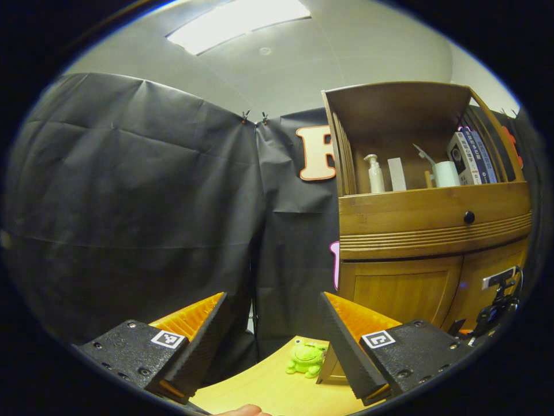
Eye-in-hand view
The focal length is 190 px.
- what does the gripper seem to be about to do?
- maybe pick up the green frog toy
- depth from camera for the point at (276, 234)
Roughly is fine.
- 806 millimeters
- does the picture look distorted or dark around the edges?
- yes, it has a wide fisheye look with black corners around a rounded view.
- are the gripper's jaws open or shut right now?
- they're open, with a wide gap between them.
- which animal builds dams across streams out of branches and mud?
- a beaver
